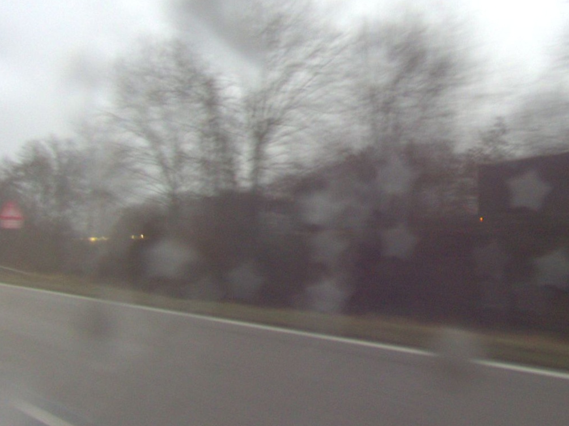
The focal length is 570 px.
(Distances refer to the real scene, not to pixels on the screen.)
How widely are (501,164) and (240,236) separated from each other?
861cm

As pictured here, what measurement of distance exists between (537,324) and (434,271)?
290 cm

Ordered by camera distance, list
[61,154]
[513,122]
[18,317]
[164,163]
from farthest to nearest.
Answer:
1. [61,154]
2. [164,163]
3. [513,122]
4. [18,317]

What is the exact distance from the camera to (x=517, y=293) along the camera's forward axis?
10.4m

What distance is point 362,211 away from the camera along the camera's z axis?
14.4 metres

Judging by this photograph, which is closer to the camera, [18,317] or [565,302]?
[565,302]

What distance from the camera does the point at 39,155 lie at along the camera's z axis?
195 feet

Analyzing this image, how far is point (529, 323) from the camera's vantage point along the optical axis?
10.3m

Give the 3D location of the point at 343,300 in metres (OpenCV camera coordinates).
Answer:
(1.49, 2.11, 13.93)

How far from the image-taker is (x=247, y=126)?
3156 centimetres

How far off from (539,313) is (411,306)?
13.2 feet

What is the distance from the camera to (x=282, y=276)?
1473cm

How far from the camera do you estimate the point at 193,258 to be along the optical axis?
19239mm

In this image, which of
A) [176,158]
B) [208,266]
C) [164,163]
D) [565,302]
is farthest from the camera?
[164,163]

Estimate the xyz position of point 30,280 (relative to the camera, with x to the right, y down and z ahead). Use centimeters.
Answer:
(-799, 213, 1928)

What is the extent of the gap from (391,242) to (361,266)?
1.02 meters

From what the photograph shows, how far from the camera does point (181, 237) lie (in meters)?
20.1

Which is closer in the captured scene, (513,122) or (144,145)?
(513,122)

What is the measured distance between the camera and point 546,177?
1081cm

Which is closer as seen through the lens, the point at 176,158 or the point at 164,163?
the point at 176,158

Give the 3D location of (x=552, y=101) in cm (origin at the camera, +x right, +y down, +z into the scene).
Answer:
(609, -248, 1225)

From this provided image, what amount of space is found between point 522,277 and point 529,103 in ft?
14.1

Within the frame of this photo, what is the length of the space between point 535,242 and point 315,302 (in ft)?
17.9
